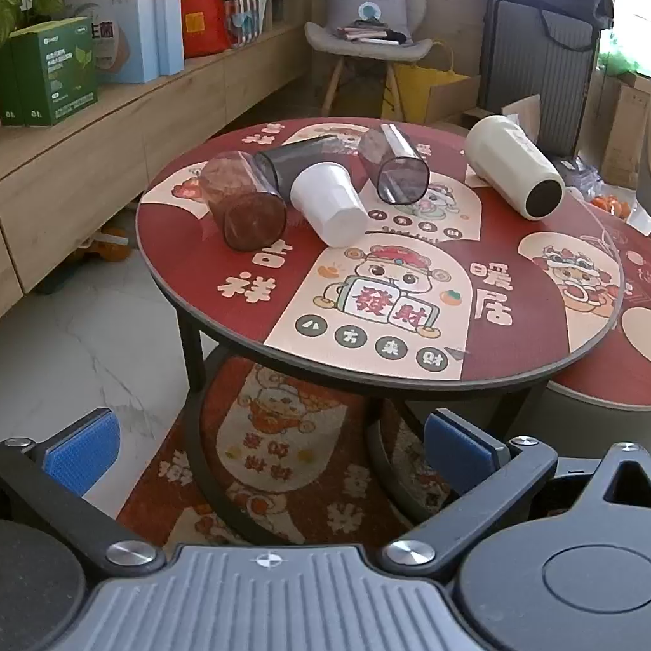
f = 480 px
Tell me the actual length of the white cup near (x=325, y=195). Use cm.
8.5

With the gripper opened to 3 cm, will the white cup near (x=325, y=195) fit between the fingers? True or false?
False

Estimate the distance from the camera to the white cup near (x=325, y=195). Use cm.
43.6

